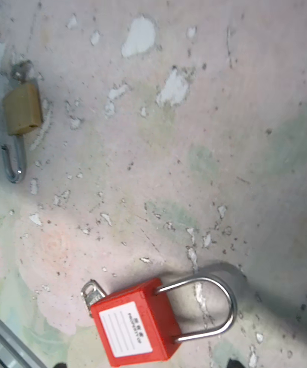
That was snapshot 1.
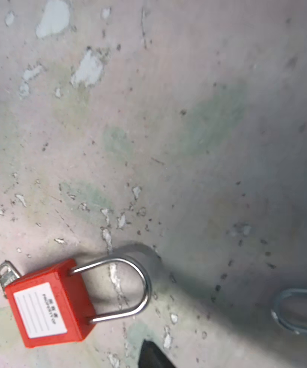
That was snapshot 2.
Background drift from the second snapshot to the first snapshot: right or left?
Right

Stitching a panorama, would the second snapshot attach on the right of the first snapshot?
Yes

